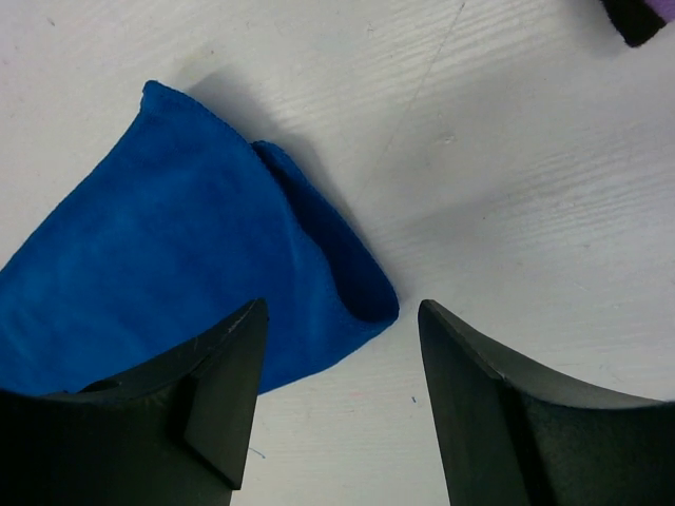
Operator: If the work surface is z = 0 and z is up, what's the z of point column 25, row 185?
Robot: 0 mm.
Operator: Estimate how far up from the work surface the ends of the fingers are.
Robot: 65 mm.
